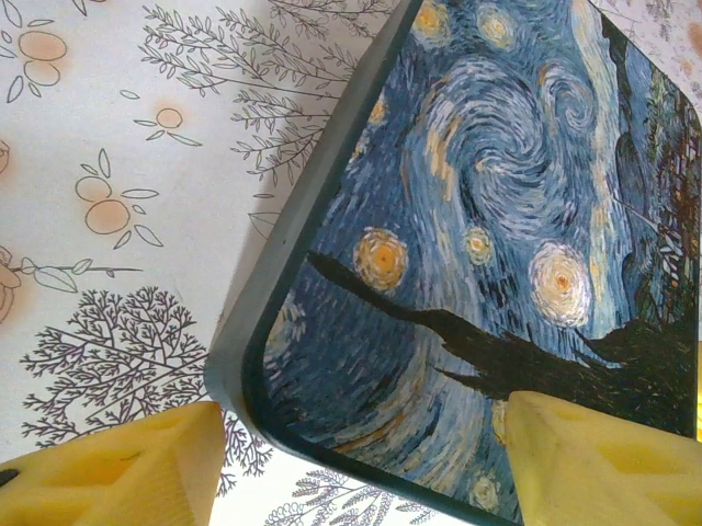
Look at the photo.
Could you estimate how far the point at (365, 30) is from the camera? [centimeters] roughly 20.4 centimeters
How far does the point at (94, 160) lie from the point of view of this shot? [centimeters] roughly 13.8 centimeters
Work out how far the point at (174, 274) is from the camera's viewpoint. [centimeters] roughly 14.1 centimeters
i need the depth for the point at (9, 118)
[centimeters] roughly 13.0 centimeters
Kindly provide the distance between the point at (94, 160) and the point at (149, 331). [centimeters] roughly 5.9 centimeters
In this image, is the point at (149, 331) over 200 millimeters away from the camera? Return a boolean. false
